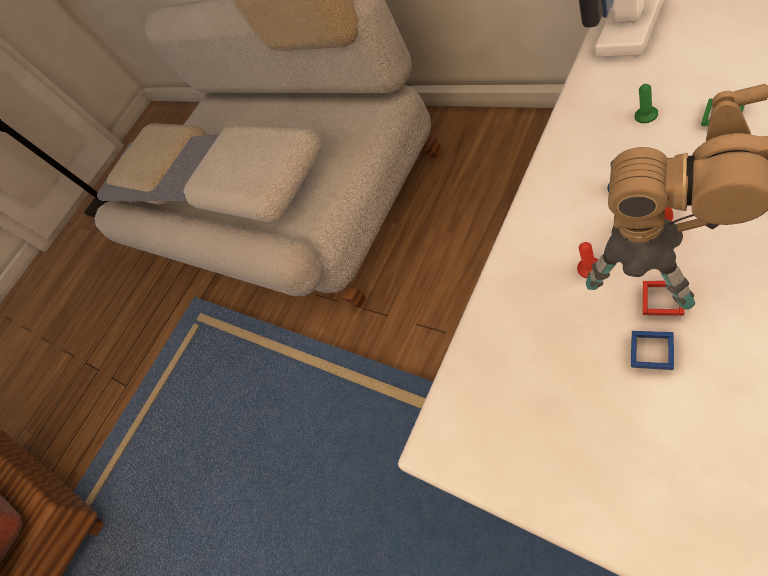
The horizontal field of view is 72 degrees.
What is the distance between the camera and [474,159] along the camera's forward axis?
2471 mm

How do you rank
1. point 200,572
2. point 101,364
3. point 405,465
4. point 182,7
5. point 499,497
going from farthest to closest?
point 101,364 > point 182,7 > point 200,572 > point 405,465 > point 499,497

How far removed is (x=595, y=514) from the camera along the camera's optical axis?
928mm

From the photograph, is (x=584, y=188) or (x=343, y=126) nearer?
(x=584, y=188)

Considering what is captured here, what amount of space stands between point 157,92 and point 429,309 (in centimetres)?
312.2

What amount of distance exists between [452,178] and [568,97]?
3.491ft

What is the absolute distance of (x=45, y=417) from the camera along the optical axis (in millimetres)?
2872

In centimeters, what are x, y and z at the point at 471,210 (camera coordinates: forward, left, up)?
(233.2, -38.3, 34.0)

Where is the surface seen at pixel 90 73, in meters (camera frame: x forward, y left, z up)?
(3.905, 2.154, 1.574)

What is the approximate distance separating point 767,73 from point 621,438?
908 mm

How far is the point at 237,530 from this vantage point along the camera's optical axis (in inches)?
79.60

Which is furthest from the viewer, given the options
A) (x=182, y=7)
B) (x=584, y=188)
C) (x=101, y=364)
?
(x=101, y=364)

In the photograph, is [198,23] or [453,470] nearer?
[453,470]

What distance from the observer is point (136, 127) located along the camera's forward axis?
13.531 ft

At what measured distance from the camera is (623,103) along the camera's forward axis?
4.381 ft

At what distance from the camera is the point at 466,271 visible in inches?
86.11

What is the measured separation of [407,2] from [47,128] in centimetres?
268.4

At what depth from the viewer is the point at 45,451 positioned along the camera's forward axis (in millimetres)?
2739

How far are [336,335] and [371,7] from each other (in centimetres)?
129.1

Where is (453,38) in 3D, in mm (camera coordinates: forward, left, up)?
(2414, -315, 1132)

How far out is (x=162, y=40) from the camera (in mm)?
2602

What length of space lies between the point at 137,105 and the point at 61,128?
668mm

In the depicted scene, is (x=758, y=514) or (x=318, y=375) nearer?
(x=758, y=514)
